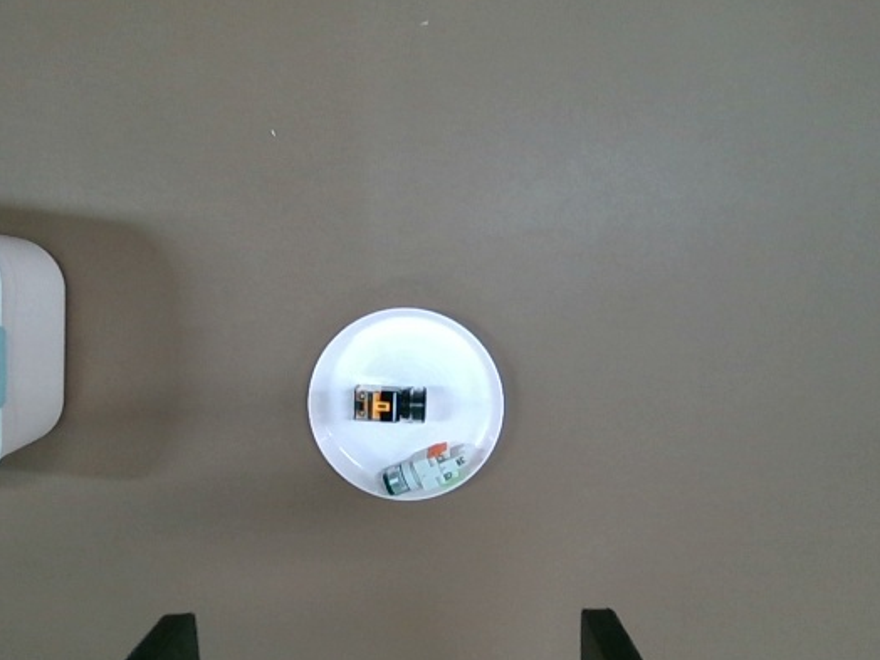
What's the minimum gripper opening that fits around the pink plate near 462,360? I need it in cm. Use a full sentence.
Width-wise, the pink plate near 462,360 comes in at 18.4 cm.

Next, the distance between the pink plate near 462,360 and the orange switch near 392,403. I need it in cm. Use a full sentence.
In the real scene, the pink plate near 462,360 and the orange switch near 392,403 are separated by 7.9 cm, point to point.

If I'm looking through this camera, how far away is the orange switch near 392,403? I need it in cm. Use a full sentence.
The camera sees the orange switch near 392,403 at a depth of 59.7 cm.

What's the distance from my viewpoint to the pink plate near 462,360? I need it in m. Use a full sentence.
The distance between the lens and the pink plate near 462,360 is 0.614 m.

